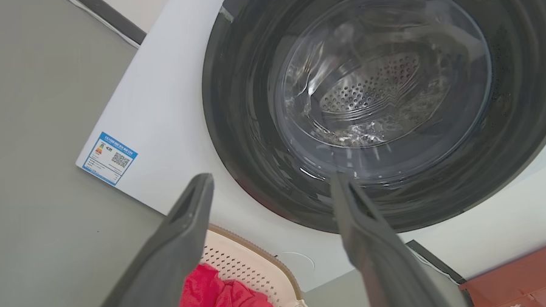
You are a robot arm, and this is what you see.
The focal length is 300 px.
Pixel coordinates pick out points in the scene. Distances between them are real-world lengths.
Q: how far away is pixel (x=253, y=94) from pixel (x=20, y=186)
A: 422 mm.
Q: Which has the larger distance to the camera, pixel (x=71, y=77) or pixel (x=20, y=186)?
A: Pixel (x=71, y=77).
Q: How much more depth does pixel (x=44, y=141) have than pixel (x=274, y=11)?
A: 195 mm.
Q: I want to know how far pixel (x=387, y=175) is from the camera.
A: 560 mm.
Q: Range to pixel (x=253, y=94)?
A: 457 mm.
